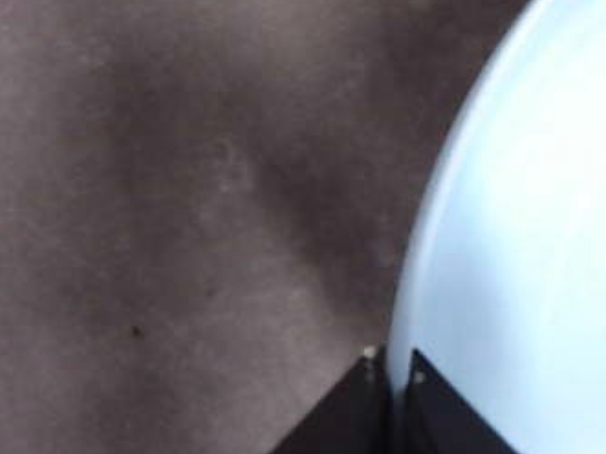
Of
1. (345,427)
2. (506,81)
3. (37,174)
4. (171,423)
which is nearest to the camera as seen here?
(345,427)

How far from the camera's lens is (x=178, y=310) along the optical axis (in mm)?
312

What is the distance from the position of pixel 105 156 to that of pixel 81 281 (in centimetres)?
4.8

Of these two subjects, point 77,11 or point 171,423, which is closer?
point 171,423

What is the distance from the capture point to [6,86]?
0.33 m

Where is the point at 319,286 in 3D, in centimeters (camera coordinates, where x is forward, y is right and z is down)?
(31.4, 0.6, 2.2)

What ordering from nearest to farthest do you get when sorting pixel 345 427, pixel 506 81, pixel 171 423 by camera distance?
pixel 345 427 < pixel 506 81 < pixel 171 423

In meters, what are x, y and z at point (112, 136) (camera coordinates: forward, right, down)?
(0.328, -0.072, -0.035)

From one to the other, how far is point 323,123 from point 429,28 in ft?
0.20

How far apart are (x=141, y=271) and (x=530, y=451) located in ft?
0.62

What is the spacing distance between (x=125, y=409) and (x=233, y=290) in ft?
0.18

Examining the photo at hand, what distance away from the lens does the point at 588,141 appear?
0.16 metres

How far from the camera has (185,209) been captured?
0.32 meters

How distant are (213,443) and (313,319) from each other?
0.184 ft

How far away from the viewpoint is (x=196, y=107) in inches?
13.04

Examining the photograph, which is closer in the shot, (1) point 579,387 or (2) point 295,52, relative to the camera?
(1) point 579,387

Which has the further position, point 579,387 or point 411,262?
point 579,387

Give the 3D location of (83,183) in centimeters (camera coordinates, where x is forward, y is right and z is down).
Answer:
(32.3, -8.2, -1.6)

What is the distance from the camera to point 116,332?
310 millimetres

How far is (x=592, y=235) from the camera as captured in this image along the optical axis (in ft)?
0.53

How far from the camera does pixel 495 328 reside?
0.505ft

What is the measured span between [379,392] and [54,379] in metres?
0.22

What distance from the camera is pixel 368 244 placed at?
0.32 metres
